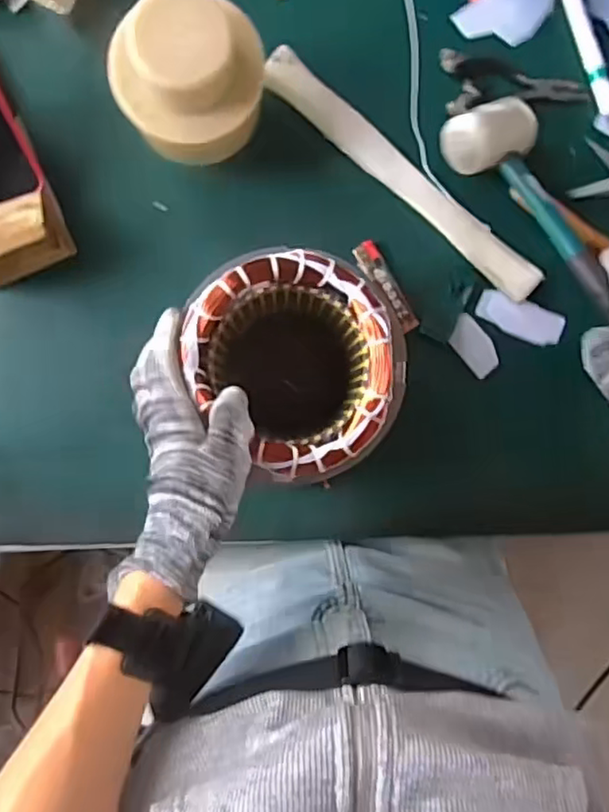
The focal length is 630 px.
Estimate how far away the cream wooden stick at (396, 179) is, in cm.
55.2
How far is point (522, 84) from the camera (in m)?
0.556
